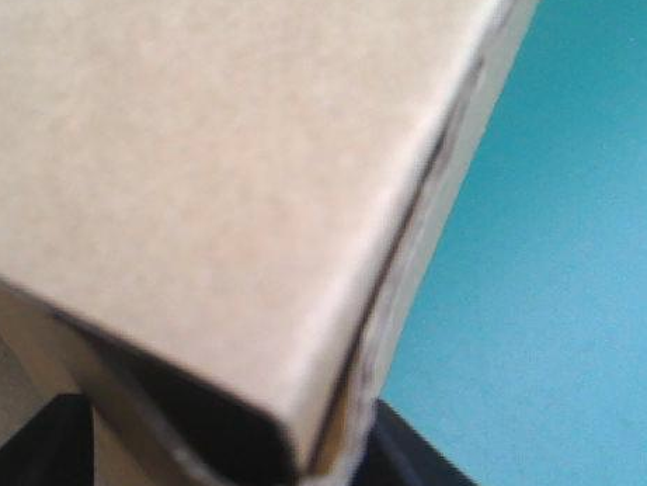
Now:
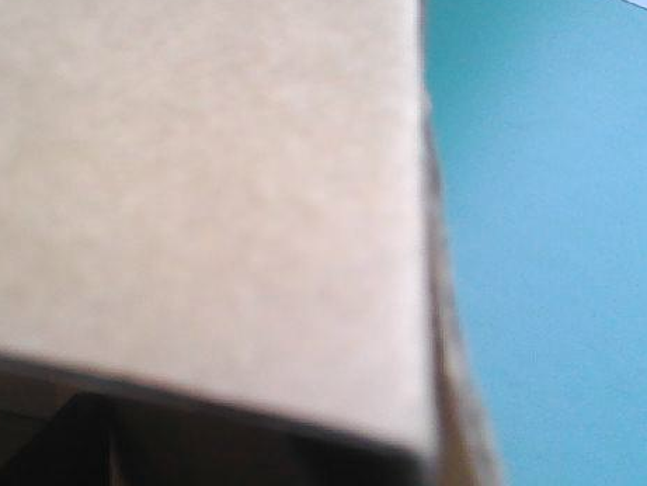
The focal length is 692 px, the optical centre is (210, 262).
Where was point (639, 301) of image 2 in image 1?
out of view
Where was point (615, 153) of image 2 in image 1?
out of view
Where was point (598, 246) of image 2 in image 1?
out of view
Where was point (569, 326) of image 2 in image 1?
out of view
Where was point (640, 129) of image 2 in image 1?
out of view
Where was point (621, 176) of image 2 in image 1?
out of view
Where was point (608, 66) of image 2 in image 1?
out of view
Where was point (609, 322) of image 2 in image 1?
out of view
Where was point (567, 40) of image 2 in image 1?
out of view
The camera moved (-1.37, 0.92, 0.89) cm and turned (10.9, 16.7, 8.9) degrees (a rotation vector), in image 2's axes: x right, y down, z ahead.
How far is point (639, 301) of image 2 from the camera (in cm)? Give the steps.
In image 1: out of view, so can't triangulate
Depth ≈ 29.4 cm
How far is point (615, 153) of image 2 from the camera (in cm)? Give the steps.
In image 1: out of view, so can't triangulate
Depth ≈ 35.0 cm
